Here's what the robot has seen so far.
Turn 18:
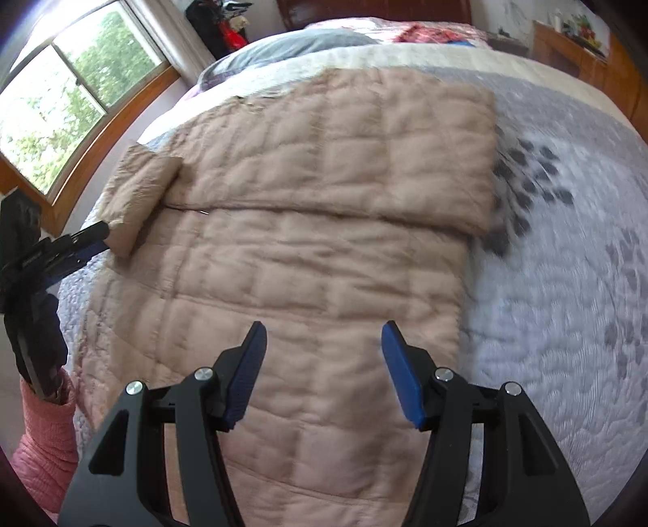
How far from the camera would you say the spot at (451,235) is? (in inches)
5.8 inches

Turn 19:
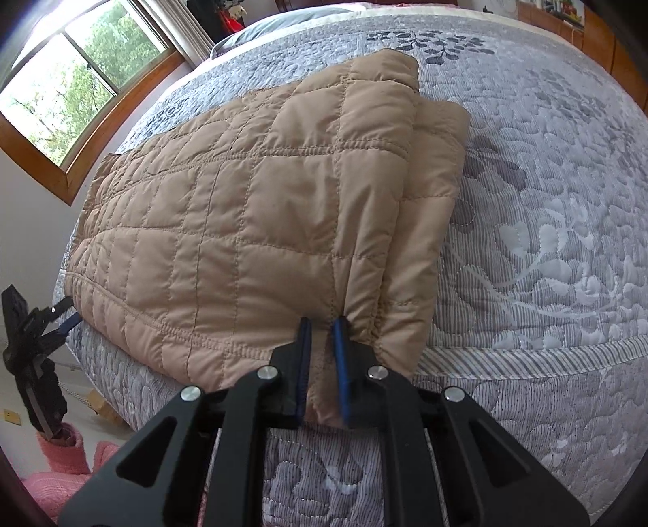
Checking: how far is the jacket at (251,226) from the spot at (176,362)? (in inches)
4.3 inches

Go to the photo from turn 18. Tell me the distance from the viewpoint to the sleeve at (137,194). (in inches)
9.9 inches

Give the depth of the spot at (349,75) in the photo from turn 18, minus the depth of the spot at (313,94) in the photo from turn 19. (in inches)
4.4 inches

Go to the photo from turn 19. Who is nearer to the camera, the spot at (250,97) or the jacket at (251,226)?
the jacket at (251,226)

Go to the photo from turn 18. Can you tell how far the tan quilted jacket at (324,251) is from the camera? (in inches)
6.6 inches

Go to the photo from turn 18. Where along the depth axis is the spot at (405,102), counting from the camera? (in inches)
7.5 inches

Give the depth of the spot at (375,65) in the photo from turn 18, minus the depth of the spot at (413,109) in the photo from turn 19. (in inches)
6.9 inches

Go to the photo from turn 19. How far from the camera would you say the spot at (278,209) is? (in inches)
5.3 inches

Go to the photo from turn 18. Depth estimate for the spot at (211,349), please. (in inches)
6.4 inches

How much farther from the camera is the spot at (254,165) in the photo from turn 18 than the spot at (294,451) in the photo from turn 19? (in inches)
4.1 inches

